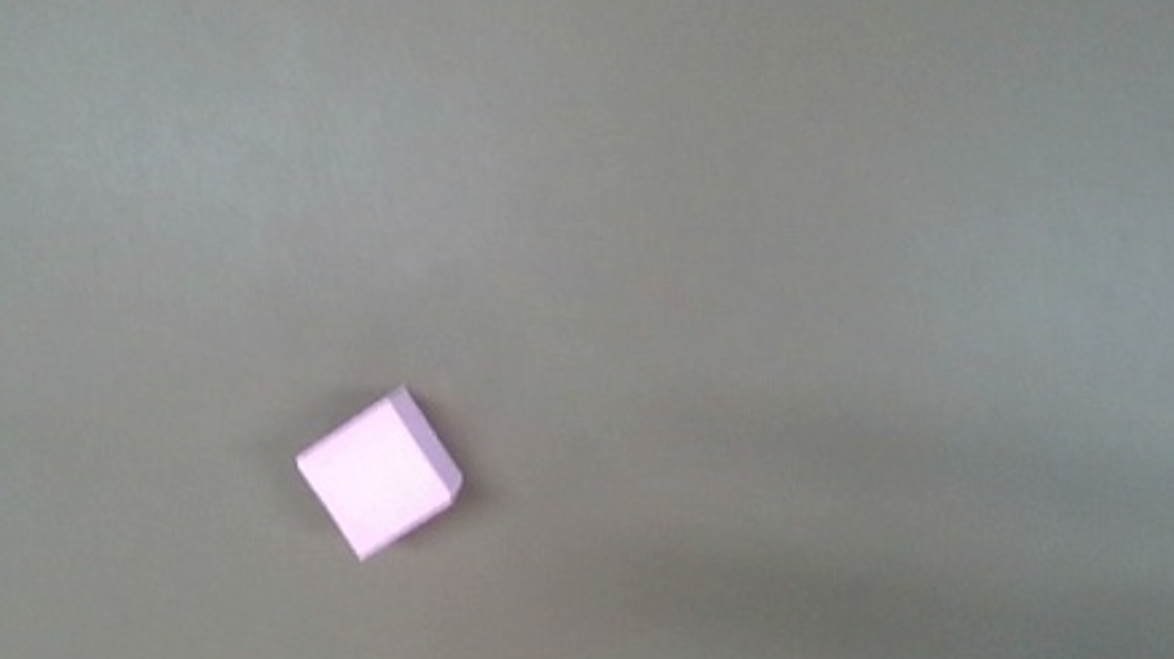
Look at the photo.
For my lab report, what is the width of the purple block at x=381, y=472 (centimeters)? Around 7.0 cm.
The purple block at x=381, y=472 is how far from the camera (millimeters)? Around 541 mm.
